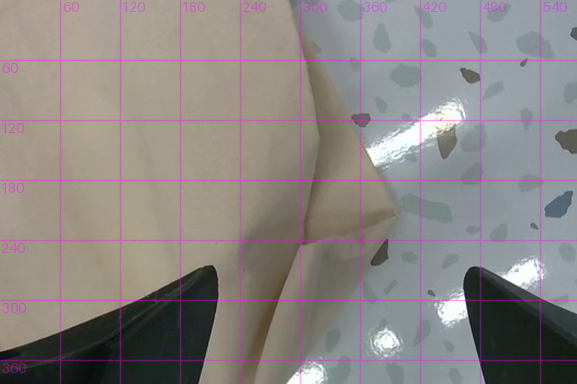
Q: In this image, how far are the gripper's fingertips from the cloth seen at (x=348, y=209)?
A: The cloth seen at (x=348, y=209) is 118mm away.
